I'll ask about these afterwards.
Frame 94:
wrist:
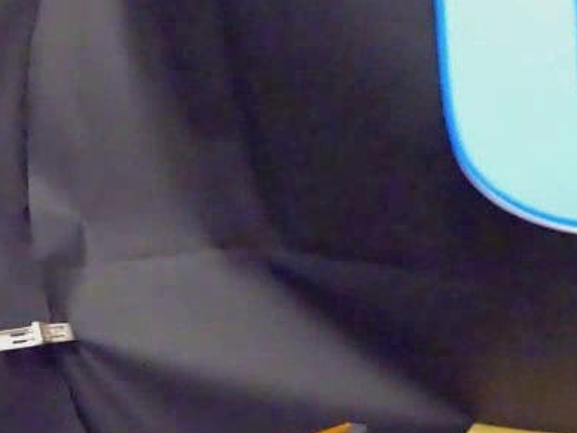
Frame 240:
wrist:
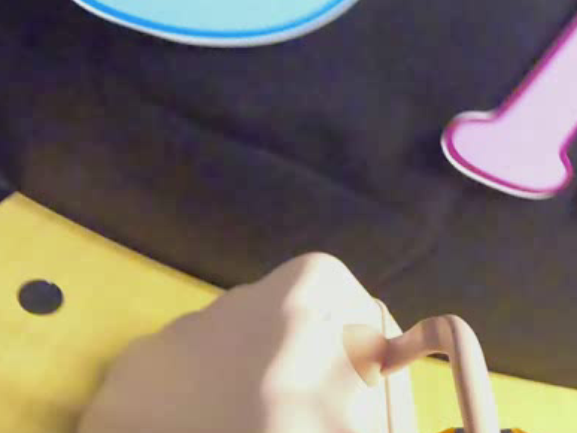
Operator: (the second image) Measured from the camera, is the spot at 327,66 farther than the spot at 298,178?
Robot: No.
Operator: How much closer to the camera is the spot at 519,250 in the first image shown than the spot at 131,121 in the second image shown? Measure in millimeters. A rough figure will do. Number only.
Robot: 63
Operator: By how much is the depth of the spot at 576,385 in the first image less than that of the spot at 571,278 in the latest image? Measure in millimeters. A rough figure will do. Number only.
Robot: 74
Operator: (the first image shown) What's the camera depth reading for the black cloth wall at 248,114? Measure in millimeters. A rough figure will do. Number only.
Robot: 444
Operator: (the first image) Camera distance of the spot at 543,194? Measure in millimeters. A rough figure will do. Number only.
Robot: 306
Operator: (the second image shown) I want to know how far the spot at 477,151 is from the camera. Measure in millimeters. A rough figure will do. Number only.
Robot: 366
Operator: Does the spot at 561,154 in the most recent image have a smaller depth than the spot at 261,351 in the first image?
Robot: Yes.
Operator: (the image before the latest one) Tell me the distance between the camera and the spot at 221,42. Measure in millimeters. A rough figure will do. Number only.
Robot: 440
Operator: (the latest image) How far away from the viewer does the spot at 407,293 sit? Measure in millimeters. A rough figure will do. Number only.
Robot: 471
